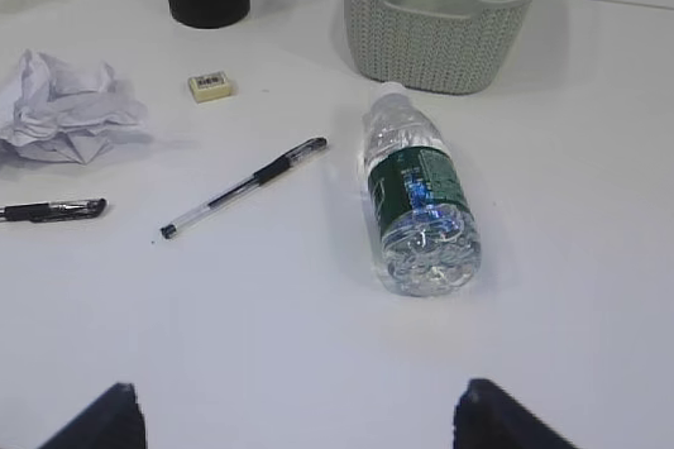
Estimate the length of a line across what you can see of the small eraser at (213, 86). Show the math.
Actual span ~ 3.4 cm
Opposite edges: (191, 91), (231, 83)
Apparent span = sqrt((231 - 191)**2 + (91 - 83)**2) = 41 px
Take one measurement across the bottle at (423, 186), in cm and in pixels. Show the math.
Actual span ~ 5.6 cm
Opposite edges: (370, 198), (458, 179)
Apparent span = sqrt((458 - 370)**2 + (198 - 179)**2) = 90 px
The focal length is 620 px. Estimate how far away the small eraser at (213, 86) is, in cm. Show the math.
Distance = focal length * actual span / apparent span = 620 * 3.4 / 41 = 51.4 cm
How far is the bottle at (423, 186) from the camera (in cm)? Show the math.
Distance = focal length * actual span / apparent span = 620 * 5.6 / 90 = 38.6 cm
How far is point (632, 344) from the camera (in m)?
0.373
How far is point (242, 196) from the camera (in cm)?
45.0
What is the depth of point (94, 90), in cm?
49.8
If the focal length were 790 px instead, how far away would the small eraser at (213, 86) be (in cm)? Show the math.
Distance = focal length * actual span / apparent span = 790 * 3.4 / 41 = 65.5 cm
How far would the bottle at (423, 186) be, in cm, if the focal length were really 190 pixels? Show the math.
Distance = focal length * actual span / apparent span = 190 * 5.6 / 90 = 11.8 cm
